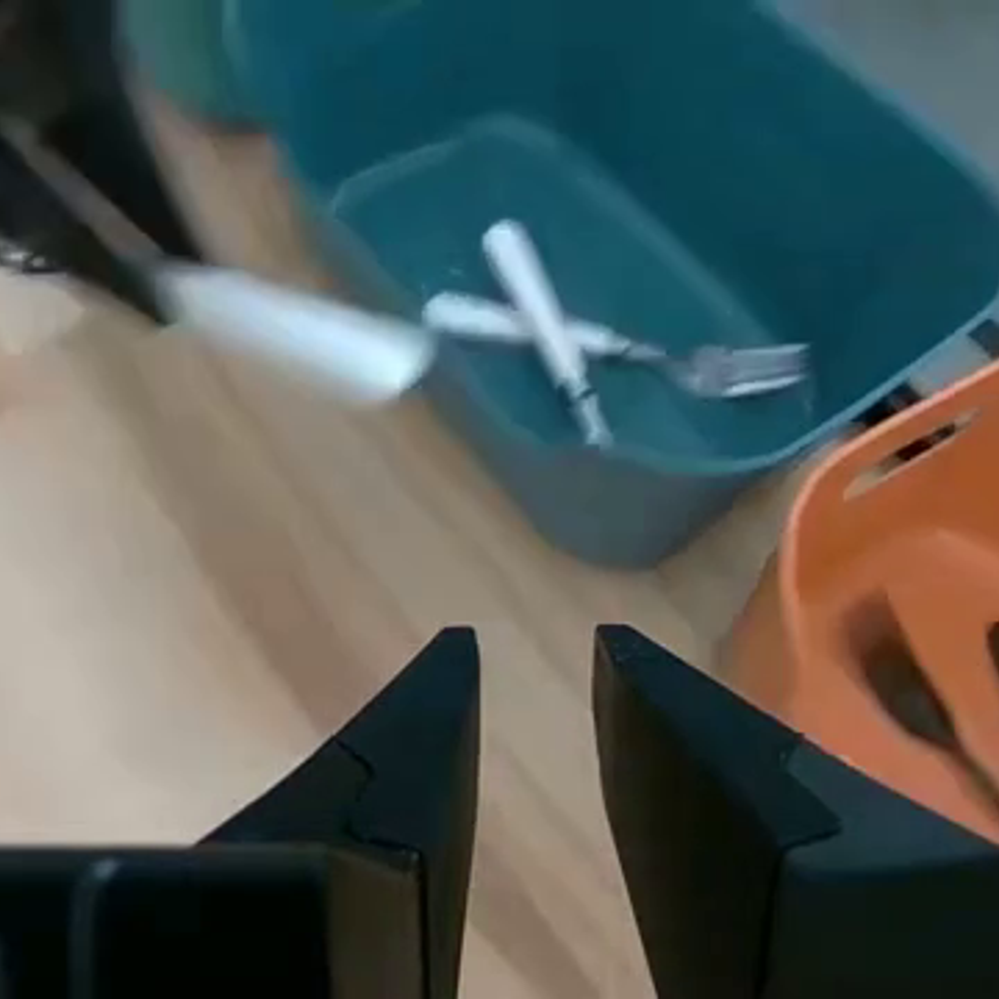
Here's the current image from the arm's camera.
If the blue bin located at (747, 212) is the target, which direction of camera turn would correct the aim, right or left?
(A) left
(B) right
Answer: (B)
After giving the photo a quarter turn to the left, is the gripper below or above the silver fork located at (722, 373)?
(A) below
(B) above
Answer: (A)
